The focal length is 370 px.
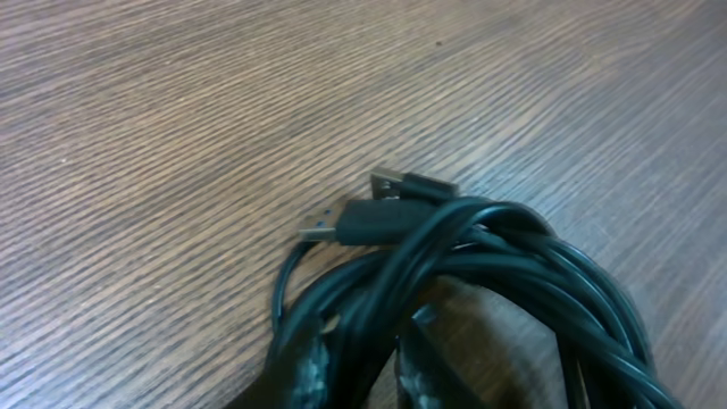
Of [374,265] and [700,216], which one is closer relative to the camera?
[374,265]

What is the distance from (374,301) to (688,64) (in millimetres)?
233

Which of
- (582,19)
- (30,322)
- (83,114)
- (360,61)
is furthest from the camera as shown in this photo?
(582,19)

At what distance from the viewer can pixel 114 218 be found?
110 millimetres

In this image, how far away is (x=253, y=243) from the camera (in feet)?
0.379

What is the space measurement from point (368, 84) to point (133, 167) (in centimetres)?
9.1

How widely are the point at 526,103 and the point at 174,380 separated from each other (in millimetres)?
168

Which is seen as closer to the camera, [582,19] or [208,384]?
[208,384]

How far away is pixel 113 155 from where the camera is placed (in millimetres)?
118

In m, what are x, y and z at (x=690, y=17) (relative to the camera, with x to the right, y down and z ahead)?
(0.199, -0.115, 0.222)

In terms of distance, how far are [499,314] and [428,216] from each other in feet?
0.159

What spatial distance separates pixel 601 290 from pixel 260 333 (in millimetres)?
95

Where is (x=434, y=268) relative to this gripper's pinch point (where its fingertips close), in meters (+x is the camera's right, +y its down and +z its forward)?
(0.019, -0.017, 0.001)

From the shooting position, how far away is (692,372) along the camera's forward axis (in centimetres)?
12.8

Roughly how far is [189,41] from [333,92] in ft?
0.193

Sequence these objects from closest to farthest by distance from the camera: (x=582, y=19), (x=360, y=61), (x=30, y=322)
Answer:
(x=30, y=322)
(x=360, y=61)
(x=582, y=19)

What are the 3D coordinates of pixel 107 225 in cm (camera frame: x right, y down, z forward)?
(-7.7, 0.6, 10.9)

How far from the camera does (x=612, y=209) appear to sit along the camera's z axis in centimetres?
15.0

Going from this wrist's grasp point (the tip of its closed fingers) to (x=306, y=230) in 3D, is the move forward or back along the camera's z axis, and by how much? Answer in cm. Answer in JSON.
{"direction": "forward", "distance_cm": 2.4}

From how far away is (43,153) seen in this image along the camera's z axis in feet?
0.373

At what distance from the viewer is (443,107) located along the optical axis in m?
0.154

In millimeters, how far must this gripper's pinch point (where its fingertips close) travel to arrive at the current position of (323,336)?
11

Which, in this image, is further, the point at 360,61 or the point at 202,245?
the point at 360,61

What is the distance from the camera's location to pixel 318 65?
0.491 ft

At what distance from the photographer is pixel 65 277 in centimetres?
10.1

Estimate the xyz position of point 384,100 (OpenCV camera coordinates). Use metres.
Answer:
(0.008, -0.042, 0.149)

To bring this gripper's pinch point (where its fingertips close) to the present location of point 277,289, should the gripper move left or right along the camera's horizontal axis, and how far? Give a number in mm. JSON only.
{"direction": "left", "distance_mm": 25}
